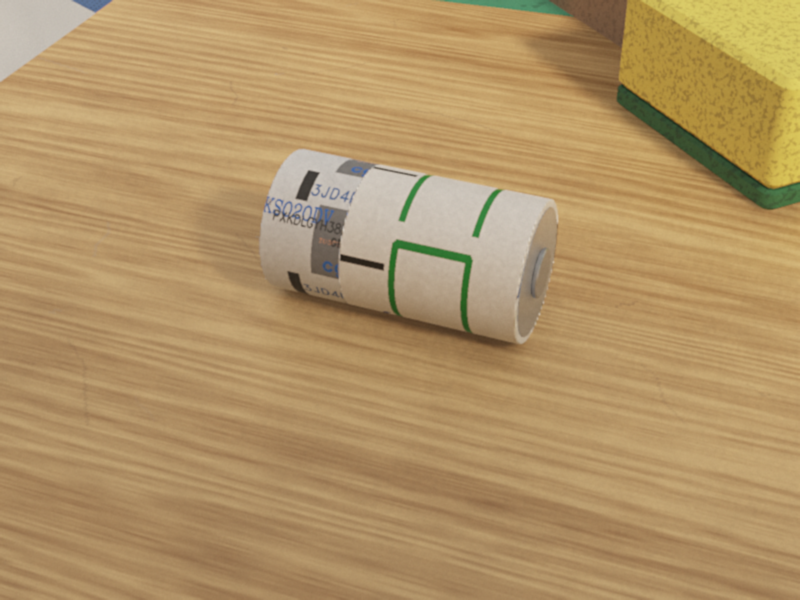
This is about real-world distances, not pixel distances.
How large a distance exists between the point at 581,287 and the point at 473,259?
0.047 meters

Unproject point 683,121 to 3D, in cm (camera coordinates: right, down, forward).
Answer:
(7.9, -5.0, 37.0)

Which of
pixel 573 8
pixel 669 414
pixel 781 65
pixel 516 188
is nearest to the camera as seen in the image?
pixel 669 414

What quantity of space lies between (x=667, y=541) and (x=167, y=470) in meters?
0.099

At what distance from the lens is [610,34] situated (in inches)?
17.14

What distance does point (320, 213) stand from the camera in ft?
0.963

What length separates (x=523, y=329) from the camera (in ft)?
0.964

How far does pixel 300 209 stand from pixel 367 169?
0.018 meters

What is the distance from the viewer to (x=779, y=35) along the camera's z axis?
350 millimetres

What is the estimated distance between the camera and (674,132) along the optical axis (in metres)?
0.375

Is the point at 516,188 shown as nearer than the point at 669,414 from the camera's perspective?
No

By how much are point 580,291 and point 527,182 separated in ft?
0.172

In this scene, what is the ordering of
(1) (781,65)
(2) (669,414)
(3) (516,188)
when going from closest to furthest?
(2) (669,414) → (1) (781,65) → (3) (516,188)

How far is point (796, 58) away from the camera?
13.33 inches

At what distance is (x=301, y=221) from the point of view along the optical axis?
295 millimetres

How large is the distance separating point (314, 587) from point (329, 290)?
0.081m

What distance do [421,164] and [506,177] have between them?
2.4cm

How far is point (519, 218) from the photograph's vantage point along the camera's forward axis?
284 millimetres

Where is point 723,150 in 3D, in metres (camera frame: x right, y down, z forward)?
(0.087, -0.040, 0.357)

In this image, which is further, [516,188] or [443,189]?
[516,188]

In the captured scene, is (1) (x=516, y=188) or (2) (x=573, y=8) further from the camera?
(2) (x=573, y=8)

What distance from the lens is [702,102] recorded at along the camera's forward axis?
36.0cm

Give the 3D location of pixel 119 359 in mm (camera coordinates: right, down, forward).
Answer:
(-62, 13, 295)
